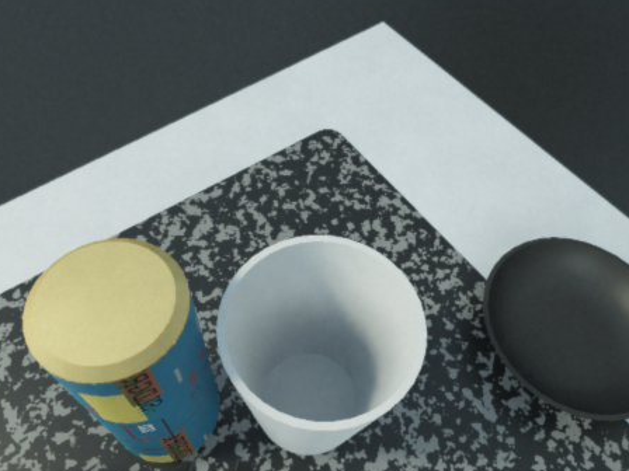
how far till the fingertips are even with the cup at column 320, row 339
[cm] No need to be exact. Approx. 16 centimetres
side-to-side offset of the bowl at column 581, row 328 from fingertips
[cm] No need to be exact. 18 centimetres right
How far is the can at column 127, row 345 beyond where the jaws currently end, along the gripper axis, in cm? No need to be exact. Approx. 4 centimetres
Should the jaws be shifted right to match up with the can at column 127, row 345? No
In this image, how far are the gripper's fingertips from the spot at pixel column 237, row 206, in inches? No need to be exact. Approx. 10 inches
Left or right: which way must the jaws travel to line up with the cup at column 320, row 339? Right
